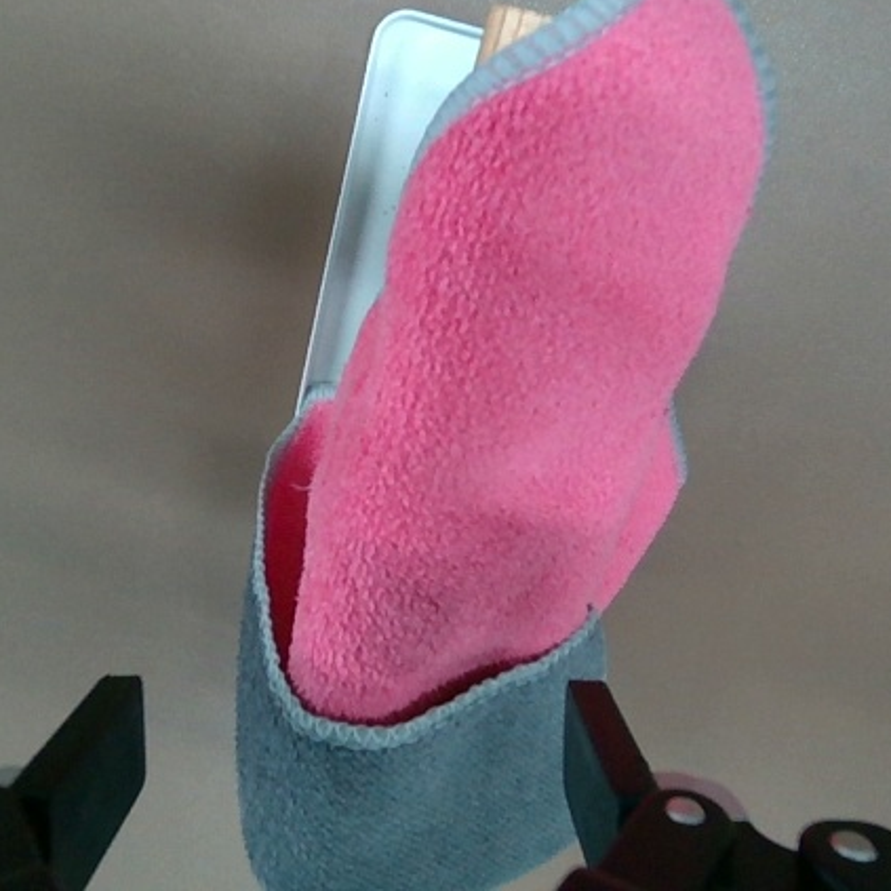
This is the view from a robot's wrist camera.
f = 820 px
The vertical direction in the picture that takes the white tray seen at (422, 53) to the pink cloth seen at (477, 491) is down.
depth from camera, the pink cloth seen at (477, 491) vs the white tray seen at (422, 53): closer
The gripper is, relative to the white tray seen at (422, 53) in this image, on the left.
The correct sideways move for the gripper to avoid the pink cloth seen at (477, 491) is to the left.
